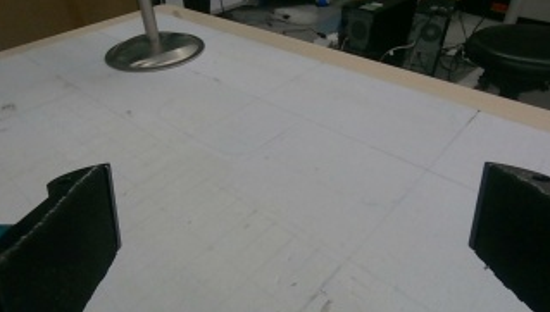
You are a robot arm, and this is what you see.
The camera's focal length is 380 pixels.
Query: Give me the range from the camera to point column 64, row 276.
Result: 6.6 centimeters.
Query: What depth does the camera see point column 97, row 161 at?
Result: 34.6 centimeters.
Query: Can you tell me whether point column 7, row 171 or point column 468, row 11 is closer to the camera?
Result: Point column 7, row 171.
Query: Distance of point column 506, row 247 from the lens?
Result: 8.5 centimeters.
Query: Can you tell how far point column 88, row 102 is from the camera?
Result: 43.9 centimeters.
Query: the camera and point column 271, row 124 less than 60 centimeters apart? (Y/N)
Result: Y.
